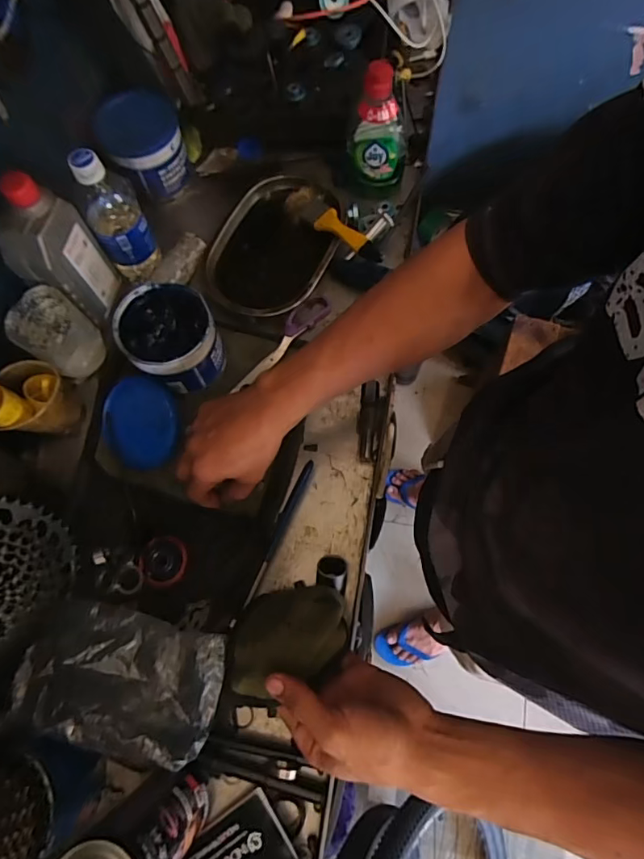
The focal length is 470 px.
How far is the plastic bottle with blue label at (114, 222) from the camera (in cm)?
55.2
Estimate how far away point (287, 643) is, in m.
0.378
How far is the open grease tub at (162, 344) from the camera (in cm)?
53.9
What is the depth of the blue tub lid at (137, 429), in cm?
53.6
